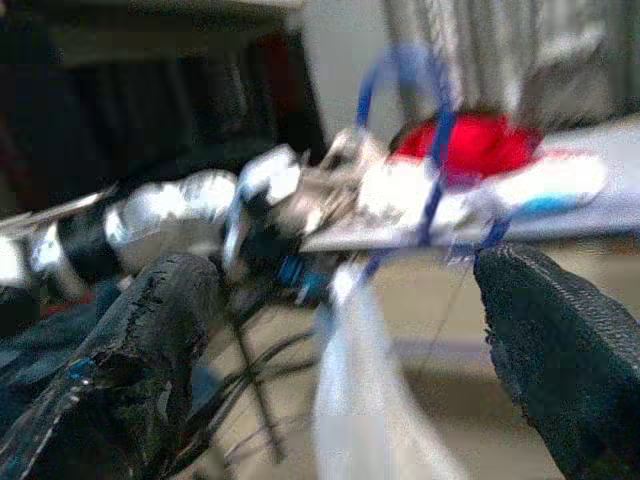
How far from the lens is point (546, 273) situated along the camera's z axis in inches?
3.00

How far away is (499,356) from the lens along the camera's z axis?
0.085 meters

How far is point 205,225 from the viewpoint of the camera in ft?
1.041

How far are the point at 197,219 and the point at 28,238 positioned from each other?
12.2 cm

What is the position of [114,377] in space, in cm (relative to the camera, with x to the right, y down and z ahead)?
(-3.1, 2.1, 6.0)

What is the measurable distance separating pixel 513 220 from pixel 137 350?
25.73 inches

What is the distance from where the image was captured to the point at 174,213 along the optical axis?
0.308 m

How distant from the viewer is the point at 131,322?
0.214 ft

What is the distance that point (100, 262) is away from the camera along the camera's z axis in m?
0.299

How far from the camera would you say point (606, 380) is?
6.0 centimetres

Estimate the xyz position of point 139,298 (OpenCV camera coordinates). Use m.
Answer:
(-0.032, 0.011, 0.070)

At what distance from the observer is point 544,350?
7.3 centimetres

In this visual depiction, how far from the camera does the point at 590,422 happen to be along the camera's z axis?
63 mm

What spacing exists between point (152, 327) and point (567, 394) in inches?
2.78

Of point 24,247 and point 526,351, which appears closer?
point 526,351

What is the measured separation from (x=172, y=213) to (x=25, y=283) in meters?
0.112

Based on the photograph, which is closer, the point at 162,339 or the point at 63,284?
the point at 162,339

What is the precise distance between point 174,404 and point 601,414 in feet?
0.228

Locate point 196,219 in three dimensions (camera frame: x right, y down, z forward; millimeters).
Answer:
(-97, -14, 315)

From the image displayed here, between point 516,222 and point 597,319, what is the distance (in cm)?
61.5

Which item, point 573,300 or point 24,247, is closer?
point 573,300
